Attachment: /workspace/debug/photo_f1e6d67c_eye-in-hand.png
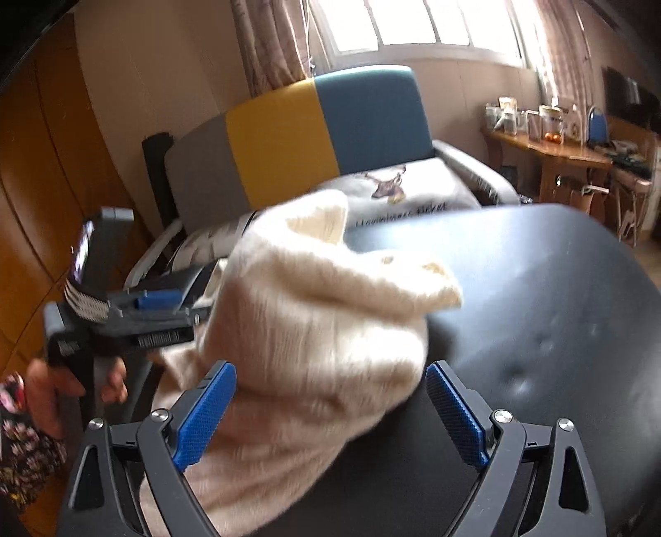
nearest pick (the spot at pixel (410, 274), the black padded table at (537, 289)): The spot at pixel (410, 274)
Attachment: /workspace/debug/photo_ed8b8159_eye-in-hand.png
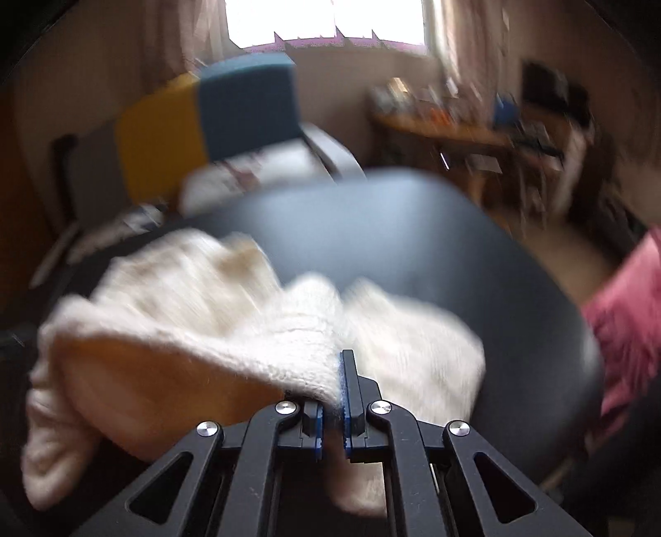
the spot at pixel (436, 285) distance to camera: 9.9 inches
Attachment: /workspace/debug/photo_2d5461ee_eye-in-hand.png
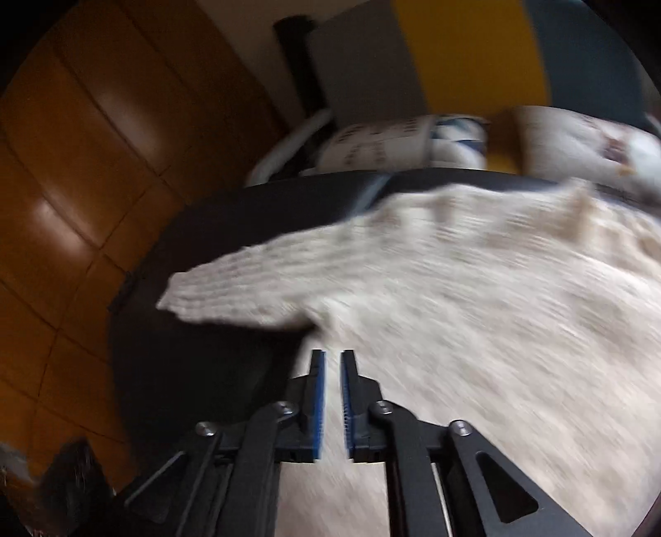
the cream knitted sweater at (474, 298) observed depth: 5.9 inches
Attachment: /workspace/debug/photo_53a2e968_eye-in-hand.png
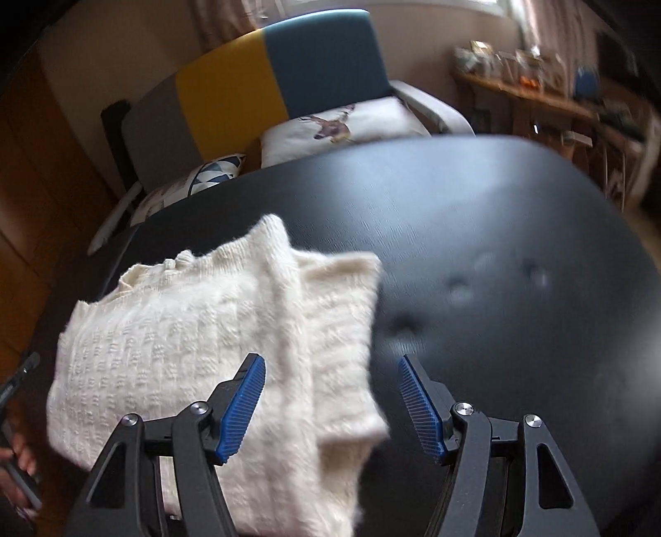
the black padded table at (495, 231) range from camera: 8.6 inches
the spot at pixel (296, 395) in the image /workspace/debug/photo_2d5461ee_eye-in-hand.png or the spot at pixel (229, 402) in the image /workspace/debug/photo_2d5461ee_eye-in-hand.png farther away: The spot at pixel (229, 402) in the image /workspace/debug/photo_2d5461ee_eye-in-hand.png
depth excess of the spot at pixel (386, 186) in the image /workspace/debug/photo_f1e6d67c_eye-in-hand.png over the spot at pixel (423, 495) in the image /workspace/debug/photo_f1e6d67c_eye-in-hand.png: 22.3 inches
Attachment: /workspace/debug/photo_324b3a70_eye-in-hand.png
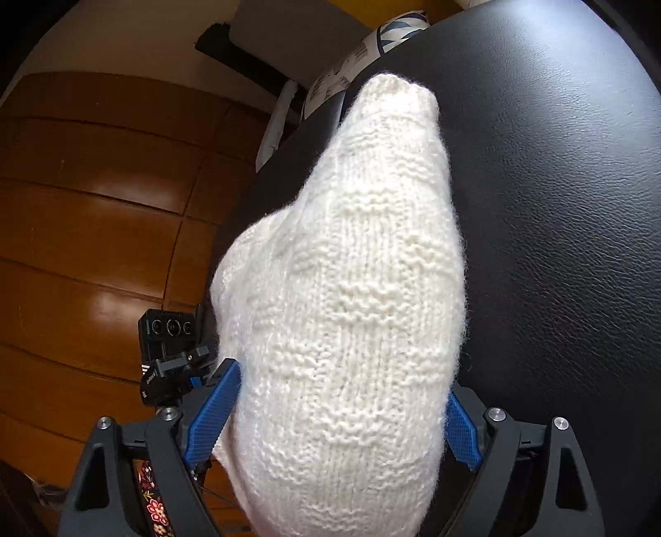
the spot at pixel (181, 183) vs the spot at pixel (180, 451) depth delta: 35.5 inches
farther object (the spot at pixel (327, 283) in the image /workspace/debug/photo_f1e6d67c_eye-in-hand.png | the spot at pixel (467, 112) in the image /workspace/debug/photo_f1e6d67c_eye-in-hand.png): The spot at pixel (467, 112) in the image /workspace/debug/photo_f1e6d67c_eye-in-hand.png
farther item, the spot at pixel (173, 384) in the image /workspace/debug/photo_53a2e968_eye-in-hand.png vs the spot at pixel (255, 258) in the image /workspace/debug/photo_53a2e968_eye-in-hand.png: The spot at pixel (255, 258) in the image /workspace/debug/photo_53a2e968_eye-in-hand.png
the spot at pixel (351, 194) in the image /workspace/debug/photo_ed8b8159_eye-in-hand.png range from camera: 15.9 inches
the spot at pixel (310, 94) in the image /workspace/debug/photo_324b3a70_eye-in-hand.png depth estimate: 23.8 inches
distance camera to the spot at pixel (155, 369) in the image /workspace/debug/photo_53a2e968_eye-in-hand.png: 6.8 inches
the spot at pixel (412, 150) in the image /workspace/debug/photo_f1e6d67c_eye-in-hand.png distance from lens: 31.1 inches
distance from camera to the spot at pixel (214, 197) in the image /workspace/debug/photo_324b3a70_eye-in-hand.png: 41.6 inches
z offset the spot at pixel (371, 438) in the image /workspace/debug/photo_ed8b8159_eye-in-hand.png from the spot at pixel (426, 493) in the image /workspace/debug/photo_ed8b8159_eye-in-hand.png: 1.1 inches
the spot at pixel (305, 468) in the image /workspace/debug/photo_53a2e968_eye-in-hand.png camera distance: 4.6 inches
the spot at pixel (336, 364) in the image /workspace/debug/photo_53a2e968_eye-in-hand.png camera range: 6.2 inches
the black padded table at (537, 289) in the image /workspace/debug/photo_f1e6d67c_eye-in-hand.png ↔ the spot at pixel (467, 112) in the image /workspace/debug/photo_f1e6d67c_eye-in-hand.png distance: 43.5 inches
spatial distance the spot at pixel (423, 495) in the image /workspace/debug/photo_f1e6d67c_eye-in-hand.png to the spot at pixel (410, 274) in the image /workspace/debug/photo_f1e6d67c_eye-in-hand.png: 7.7 inches
